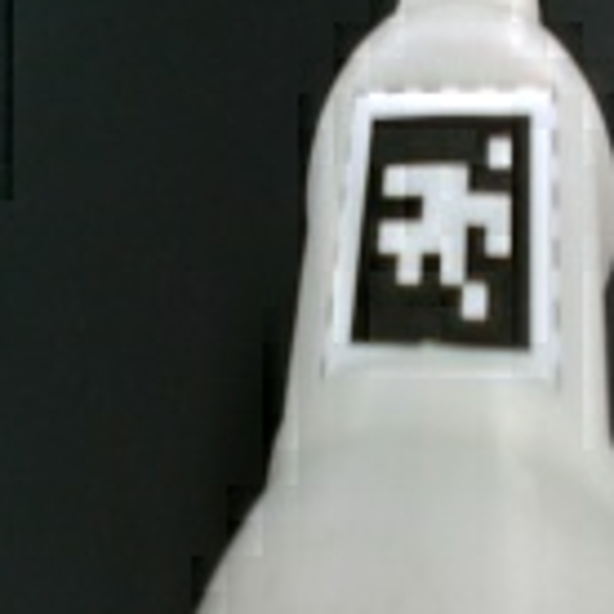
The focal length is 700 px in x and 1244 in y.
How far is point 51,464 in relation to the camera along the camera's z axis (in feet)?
0.409

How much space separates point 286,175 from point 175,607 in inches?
1.94

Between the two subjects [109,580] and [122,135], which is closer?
[109,580]

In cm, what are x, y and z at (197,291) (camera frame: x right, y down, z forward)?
(-2.0, -0.2, 13.1)

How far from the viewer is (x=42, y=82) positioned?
0.148m

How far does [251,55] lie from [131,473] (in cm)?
5.3

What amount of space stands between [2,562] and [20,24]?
0.065 meters

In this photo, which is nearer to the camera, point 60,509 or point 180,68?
point 60,509

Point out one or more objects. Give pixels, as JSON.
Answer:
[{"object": "square tag", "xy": [451, 229]}, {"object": "bulb", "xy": [429, 513]}]

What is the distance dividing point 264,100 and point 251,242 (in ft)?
0.061

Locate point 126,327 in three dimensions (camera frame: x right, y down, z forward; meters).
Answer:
(-0.032, 0.002, 0.130)

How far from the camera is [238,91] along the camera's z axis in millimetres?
142

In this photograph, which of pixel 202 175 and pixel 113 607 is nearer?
pixel 113 607

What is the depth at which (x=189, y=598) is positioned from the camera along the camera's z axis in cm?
11.6

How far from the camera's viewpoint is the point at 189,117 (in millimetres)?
142

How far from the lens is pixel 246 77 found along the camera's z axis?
143mm

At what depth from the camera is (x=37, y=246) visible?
0.450ft

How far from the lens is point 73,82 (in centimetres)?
14.7
